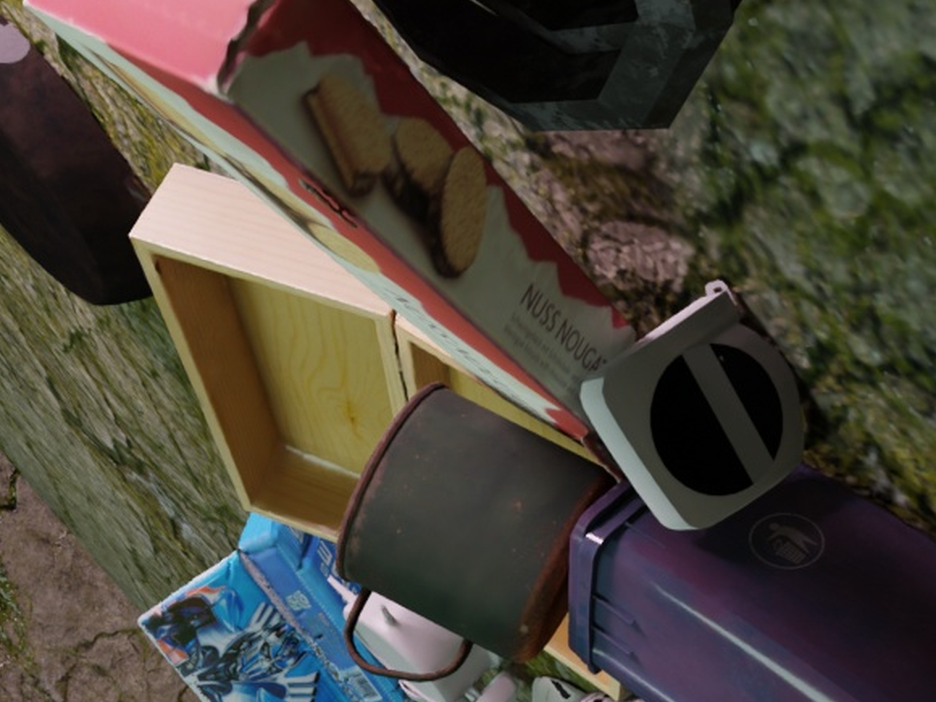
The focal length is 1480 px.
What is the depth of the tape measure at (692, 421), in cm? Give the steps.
Edge pixels: (641, 338), (763, 496)
True size ≈ 6.4 cm
Apparent size = √((763 - 641)² + (496 - 338)²) = 200 px
Depth = focal length × true size / apparent size = 1480 × 6.4 / 200 = 47.4 cm
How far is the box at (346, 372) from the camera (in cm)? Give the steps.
Edge pixels: (201, 169), (563, 447)
True size ≈ 21.8 cm
Apparent size = √((563 - 201)² + (447 - 169)²) = 456 px
Depth = focal length × true size / apparent size = 1480 × 21.8 / 456 = 70.8 cm
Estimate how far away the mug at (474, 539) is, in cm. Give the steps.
Edge pixels: (350, 499), (567, 610)
True size ≈ 9.2 cm
Apparent size = √((567 - 350)² + (610 - 499)²) = 244 px
Depth = focal length × true size / apparent size = 1480 × 9.2 / 244 = 55.8 cm
